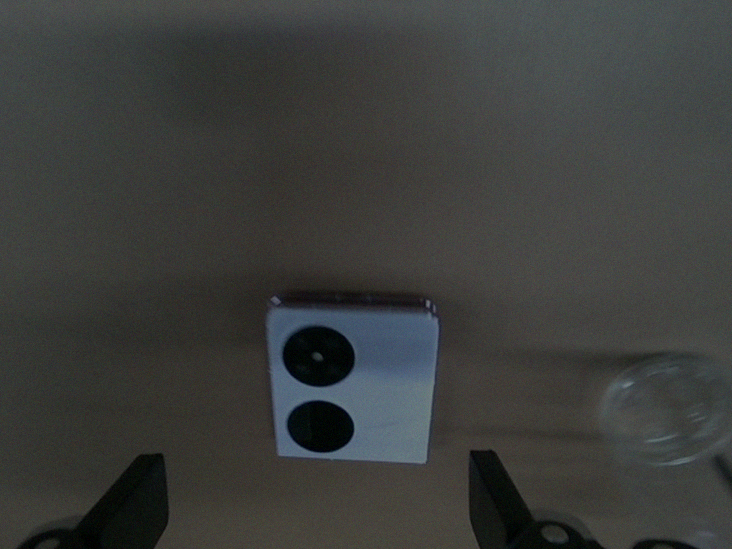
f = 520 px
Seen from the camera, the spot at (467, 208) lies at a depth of 0.21 m.
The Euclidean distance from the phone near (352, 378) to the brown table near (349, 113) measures 0.11 m.
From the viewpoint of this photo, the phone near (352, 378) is 0.23 m away.
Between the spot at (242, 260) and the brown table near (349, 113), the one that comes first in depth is the brown table near (349, 113).
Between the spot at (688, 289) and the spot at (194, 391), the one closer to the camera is the spot at (688, 289).
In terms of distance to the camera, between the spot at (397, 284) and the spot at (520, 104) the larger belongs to the spot at (397, 284).
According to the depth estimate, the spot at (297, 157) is 0.20 m from the camera.
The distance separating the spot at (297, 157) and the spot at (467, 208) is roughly 0.07 m.
